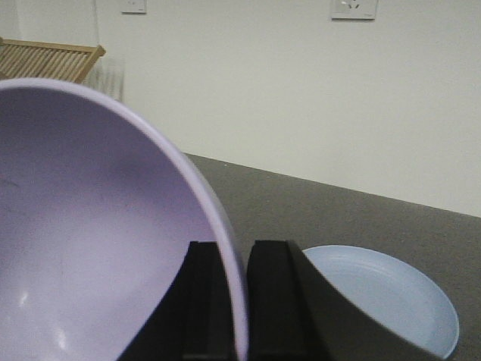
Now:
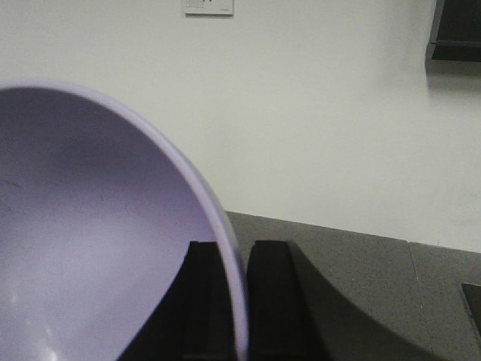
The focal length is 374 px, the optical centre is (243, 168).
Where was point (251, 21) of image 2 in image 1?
[392, 25]
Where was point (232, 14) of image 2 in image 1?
[374, 19]
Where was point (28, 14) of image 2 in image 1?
[196, 17]
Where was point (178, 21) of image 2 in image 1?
[324, 25]
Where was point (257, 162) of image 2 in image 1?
[380, 149]
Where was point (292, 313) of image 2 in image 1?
on the gripper
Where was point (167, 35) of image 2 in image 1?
[312, 36]
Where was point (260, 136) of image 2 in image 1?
[387, 126]
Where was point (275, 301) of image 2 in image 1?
on the gripper
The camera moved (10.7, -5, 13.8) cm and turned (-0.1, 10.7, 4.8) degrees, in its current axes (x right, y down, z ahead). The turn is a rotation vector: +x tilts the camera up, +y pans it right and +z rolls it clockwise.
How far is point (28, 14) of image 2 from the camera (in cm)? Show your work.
Same point in image 1: (196, 17)
Lens distortion: small
Corrected for the turn = (196, 17) rotated by (0.1, -10.7, -4.8) degrees = (109, 17)
Parallax in x = 109 - 28 = 81 px
Pixels from centre = 109 - 243 = -134 px
Depth = (focal length × move right - pixels from centre × move ahead) / parallax = (374 × 10.7 - (-134) × 13.8) / 81 = (4001.8 - (-1849.2)) / 81 = 5851 / 81 = 72.2 cm
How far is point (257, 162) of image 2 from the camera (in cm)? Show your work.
Same point in image 1: (380, 149)
Lens distortion: small
Corrected for the turn = (380, 149) rotated by (0.1, -10.7, -4.8) degrees = (303, 141)
Parallax in x = 303 - 257 = 46 px
Pixels from centre = 303 - 243 = 60 px
Depth = (focal length × move right - pixels from centre × move ahead) / parallax = (374 × 10.7 - 60 × 13.8) / 46 = (4001.8 - 828) / 46 = 3173.8 / 46 = 69.0 cm
